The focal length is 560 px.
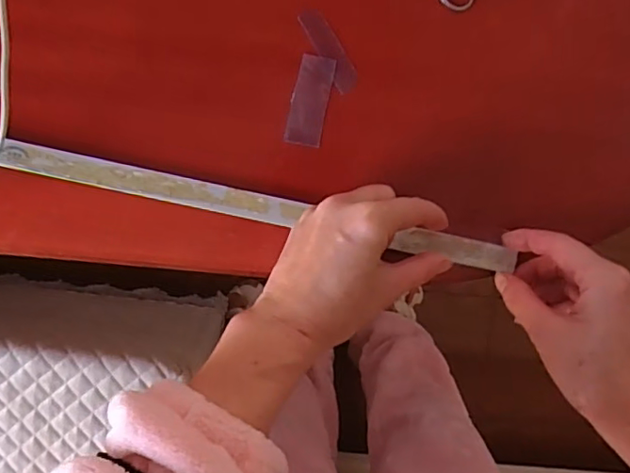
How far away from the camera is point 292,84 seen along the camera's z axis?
36.2 centimetres

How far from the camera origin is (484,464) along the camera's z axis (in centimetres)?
63.0

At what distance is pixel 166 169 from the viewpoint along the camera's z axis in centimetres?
35.9

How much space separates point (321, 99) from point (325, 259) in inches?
4.63

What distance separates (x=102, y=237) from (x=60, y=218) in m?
0.029

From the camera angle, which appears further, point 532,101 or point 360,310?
point 532,101

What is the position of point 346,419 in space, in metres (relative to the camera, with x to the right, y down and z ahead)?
(0.057, 0.338, 1.032)

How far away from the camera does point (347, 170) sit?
1.217ft

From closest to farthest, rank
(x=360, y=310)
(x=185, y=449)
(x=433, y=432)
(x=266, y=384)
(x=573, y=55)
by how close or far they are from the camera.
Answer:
(x=185, y=449) < (x=266, y=384) < (x=360, y=310) < (x=573, y=55) < (x=433, y=432)

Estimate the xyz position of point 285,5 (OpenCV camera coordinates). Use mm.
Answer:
(-19, -151, 365)

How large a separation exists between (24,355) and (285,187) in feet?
1.505

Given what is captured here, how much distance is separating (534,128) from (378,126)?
4.18 inches

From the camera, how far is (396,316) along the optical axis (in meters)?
1.010

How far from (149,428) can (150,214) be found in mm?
162

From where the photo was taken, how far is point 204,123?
0.363 meters

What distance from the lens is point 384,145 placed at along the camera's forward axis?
0.372 meters

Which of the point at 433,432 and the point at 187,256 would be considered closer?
the point at 187,256

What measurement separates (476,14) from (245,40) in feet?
0.494

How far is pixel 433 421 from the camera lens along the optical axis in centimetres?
71.2

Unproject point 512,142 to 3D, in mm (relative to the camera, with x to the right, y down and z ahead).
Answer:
(133, -63, 378)

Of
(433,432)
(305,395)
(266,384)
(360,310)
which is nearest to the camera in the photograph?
(266,384)

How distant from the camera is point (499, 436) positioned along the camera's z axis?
124.8 centimetres

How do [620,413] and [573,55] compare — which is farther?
[573,55]
